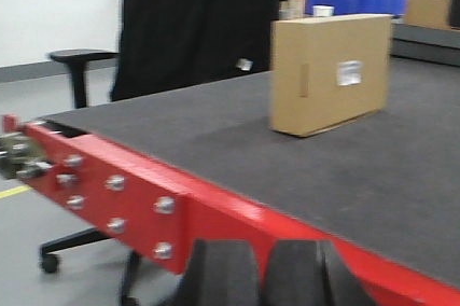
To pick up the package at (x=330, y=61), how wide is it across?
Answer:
15.6 centimetres
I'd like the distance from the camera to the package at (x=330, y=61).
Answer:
72.9 centimetres
